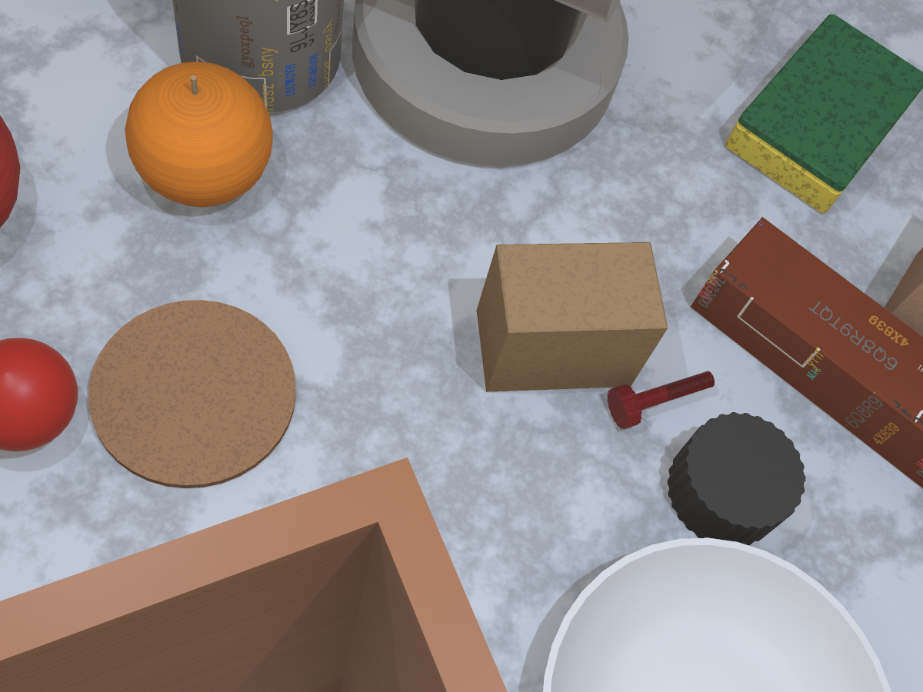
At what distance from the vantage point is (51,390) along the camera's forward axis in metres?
0.453

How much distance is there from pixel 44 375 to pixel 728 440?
0.285 metres

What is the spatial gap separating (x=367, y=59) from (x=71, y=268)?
0.566 feet

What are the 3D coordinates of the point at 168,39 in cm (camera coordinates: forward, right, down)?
(58.6, -15.0, -15.7)

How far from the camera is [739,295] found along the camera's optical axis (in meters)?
0.523

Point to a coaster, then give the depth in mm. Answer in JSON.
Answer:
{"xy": [192, 394], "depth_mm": 497}

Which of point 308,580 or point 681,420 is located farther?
point 681,420

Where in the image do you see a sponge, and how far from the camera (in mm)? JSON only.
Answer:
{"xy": [825, 112], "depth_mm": 587}

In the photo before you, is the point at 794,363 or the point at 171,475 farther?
the point at 794,363

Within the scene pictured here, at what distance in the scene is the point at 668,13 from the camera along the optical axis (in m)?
0.640

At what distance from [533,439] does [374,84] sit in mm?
193

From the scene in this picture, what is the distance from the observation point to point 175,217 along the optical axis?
1.771 feet

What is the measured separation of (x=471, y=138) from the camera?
0.554 metres

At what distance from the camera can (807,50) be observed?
0.605 metres

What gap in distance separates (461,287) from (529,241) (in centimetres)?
4.4

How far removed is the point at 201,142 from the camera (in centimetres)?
49.6

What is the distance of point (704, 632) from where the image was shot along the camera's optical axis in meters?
0.480

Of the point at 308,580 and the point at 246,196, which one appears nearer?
the point at 308,580

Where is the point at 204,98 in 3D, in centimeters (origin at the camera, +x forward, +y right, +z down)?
(49.8, -11.2, -10.8)
